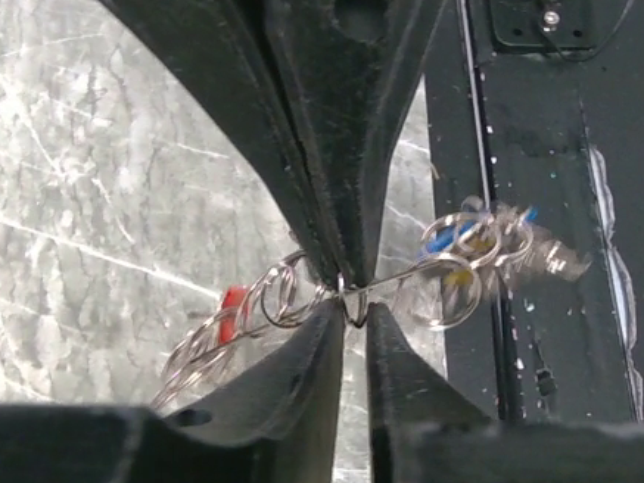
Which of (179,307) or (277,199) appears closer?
(277,199)

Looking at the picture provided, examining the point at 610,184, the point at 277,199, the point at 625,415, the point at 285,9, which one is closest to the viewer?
the point at 285,9

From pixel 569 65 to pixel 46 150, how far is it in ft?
1.054

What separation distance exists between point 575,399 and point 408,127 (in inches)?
7.14

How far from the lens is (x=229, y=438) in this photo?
67 millimetres

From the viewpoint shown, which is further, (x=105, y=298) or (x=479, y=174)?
(x=479, y=174)

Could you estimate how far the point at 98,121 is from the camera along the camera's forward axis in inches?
13.73

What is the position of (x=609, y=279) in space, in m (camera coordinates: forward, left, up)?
(0.313, -0.163, -0.021)

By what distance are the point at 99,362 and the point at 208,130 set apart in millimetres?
142

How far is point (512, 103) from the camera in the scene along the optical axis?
35.0cm

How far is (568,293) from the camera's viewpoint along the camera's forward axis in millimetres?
312

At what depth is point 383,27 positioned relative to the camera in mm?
75

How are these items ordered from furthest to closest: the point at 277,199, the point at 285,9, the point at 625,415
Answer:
the point at 625,415 > the point at 277,199 > the point at 285,9

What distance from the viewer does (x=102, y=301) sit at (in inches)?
12.39

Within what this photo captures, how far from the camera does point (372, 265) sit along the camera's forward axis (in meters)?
0.137

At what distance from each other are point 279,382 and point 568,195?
0.286 meters

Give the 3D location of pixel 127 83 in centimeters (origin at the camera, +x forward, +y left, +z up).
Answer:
(35.8, 11.6, 9.5)

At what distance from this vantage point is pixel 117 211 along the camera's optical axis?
1.086 feet

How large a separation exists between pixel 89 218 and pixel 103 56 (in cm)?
10.6

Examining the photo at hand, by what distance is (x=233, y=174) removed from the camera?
0.338 meters

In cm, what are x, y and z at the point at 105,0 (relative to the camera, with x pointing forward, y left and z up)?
(7.8, 2.8, 3.1)

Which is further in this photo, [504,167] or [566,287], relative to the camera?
[504,167]

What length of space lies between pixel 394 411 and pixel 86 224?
287mm
